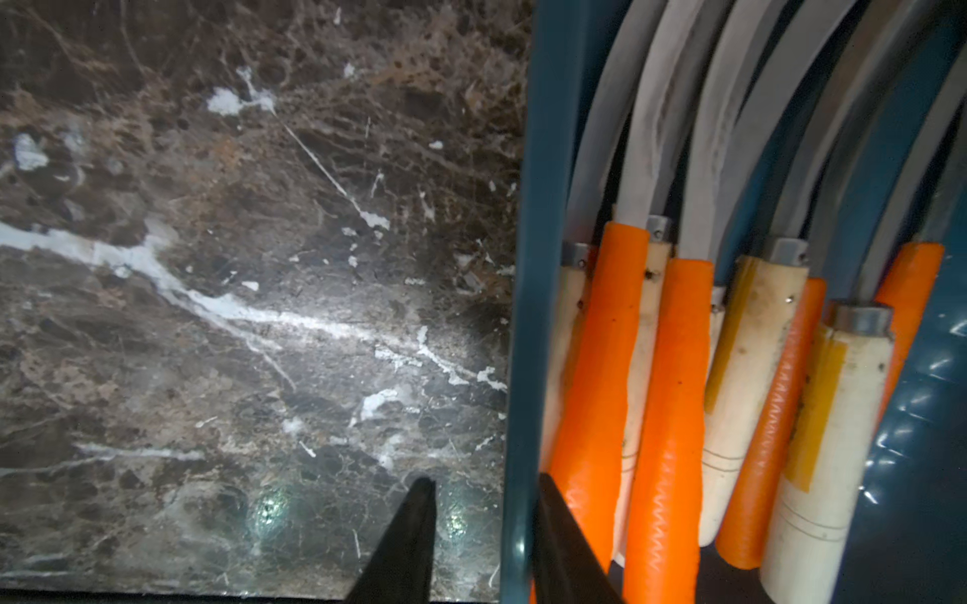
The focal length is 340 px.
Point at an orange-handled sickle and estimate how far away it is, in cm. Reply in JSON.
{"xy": [585, 458], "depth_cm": 10.9}
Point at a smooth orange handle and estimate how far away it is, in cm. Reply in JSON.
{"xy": [666, 489], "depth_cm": 11.8}
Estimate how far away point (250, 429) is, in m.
0.15
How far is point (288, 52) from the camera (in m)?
0.11
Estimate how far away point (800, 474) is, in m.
0.14
